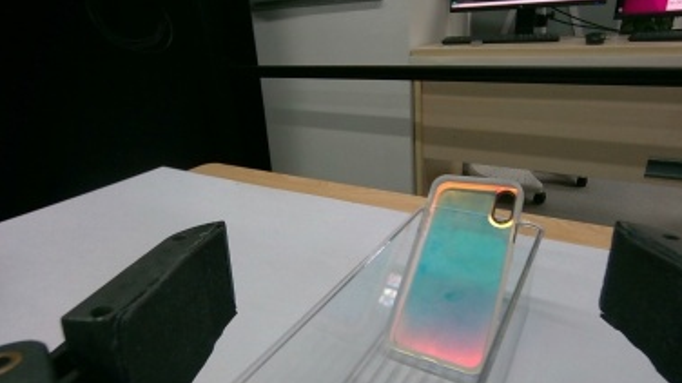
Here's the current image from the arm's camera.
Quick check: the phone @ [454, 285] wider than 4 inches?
no
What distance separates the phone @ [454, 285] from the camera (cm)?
about 28.7 centimetres
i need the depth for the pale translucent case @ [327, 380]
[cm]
about 23.9 centimetres
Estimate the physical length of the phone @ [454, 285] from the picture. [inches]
about 5.7 inches
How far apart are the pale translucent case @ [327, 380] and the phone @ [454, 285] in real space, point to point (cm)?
about 10.9 centimetres
